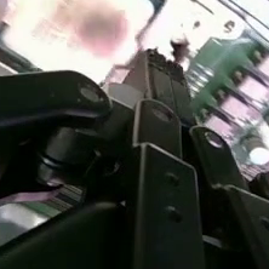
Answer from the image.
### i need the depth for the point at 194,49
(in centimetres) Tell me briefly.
17.3 cm.

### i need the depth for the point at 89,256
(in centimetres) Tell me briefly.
7.7 cm.

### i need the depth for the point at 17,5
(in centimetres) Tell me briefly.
15.8 cm.

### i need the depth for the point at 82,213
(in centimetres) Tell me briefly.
8.5 cm.

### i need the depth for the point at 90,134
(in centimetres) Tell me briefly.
10.9 cm.

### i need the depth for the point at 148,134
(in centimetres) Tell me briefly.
11.1 cm.

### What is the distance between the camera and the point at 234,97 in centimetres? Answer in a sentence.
It's 18.3 cm away.

